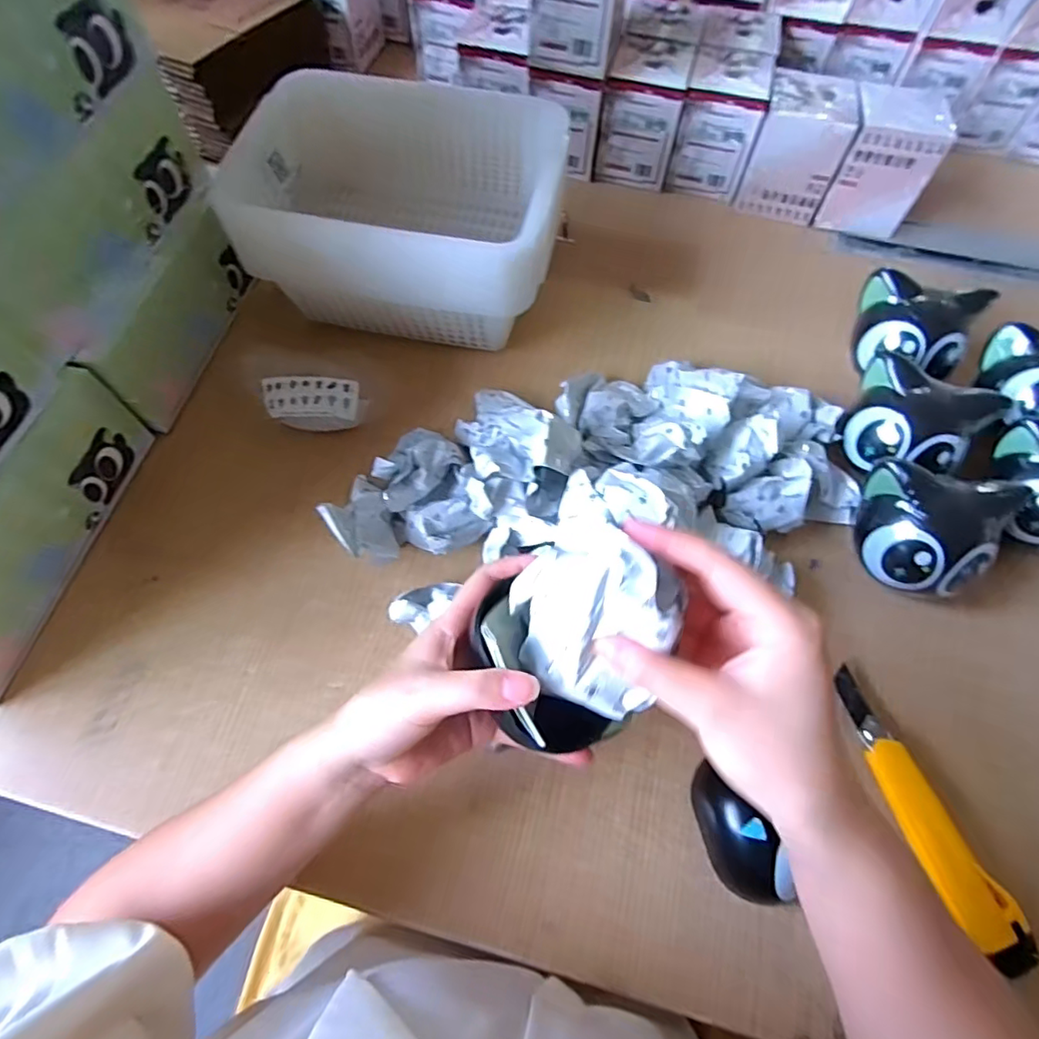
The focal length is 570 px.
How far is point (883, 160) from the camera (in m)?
0.56
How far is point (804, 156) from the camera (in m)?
0.58
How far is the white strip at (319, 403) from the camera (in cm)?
50.6
